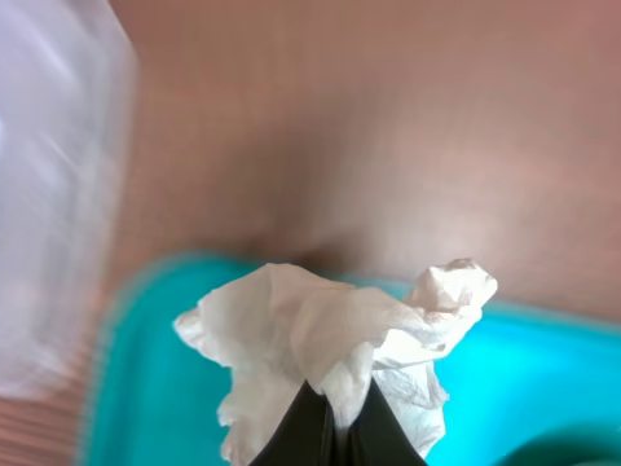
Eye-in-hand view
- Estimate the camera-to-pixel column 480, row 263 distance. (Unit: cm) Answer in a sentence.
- Pixel column 480, row 263 lies at roughly 20.8 centimetres from the camera.
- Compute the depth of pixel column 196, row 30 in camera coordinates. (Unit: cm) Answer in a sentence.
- The camera sees pixel column 196, row 30 at a depth of 22.1 centimetres.
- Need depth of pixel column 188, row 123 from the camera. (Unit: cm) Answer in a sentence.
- The estimated depth of pixel column 188, row 123 from the camera is 22.0 centimetres.
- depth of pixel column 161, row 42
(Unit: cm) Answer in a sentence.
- Measured from the camera, pixel column 161, row 42 is 22.2 centimetres away.
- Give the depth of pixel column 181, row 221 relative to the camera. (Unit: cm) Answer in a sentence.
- The distance between the lens and pixel column 181, row 221 is 21.9 centimetres.
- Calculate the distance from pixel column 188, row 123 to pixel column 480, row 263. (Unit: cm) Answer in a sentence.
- Going straight from pixel column 188, row 123 to pixel column 480, row 263 covers 16.6 centimetres.
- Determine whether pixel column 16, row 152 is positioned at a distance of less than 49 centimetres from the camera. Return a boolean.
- True
